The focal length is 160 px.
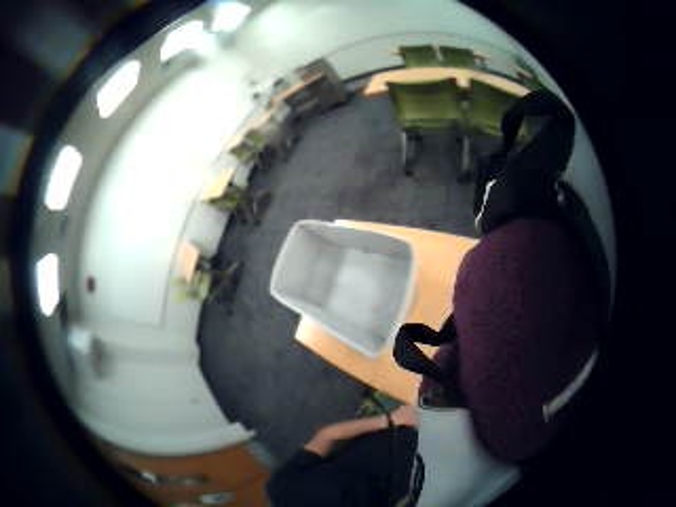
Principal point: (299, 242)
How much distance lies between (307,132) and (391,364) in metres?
3.071

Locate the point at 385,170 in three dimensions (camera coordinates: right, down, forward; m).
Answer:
(0.802, -0.685, 1.355)

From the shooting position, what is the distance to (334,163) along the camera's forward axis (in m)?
1.790

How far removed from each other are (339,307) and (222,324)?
2.246m

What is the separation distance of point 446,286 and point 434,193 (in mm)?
1080

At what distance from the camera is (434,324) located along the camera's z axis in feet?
1.013

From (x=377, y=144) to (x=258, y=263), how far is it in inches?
76.78

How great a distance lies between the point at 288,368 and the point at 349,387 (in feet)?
1.978

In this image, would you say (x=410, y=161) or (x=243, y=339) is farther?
(x=243, y=339)

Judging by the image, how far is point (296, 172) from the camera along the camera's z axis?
218.5 centimetres

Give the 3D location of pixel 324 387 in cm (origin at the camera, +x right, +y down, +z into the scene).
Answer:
(19.3, 117.6, 103.0)

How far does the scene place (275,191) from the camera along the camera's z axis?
7.653 ft

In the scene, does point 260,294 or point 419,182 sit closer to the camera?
point 419,182

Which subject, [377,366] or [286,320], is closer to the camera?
[377,366]

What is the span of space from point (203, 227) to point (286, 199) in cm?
155.0

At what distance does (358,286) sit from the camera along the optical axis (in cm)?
48.0

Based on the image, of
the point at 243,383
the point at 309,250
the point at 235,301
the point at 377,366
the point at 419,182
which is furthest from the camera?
the point at 235,301

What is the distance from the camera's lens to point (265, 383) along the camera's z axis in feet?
4.448

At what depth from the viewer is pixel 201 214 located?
2.477 m

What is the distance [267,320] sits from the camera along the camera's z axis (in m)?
1.620

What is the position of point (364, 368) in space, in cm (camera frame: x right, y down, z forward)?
(18.2, 35.9, 37.0)

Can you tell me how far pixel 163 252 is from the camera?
2098 millimetres

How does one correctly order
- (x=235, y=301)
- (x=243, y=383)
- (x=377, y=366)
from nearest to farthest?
(x=377, y=366)
(x=243, y=383)
(x=235, y=301)
